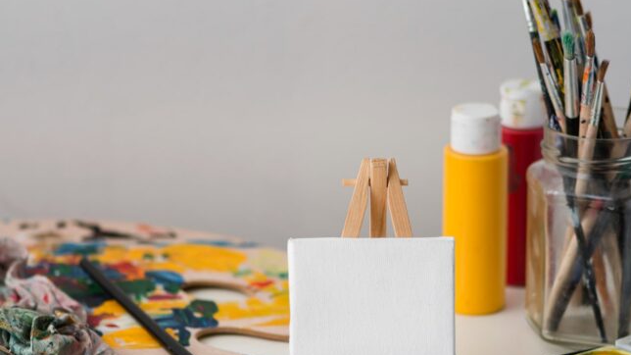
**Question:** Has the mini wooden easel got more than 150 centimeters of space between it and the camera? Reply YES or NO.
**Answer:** NO

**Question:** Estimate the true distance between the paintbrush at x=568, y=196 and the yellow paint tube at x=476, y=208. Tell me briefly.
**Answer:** They're about 7.7 centimeters apart.

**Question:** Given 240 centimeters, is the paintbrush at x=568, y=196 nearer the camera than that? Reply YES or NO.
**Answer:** YES

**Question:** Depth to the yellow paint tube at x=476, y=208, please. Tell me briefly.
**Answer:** It's roughly 106.7 centimeters from the lens.

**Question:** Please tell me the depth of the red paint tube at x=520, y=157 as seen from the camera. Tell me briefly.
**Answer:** Maybe 111.6 centimeters.

